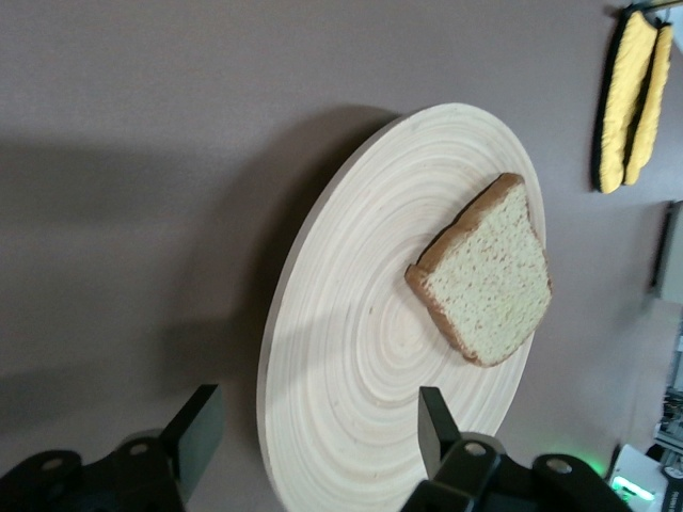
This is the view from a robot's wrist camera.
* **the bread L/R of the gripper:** Right.
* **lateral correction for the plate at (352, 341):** Right.
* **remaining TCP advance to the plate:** 105mm.
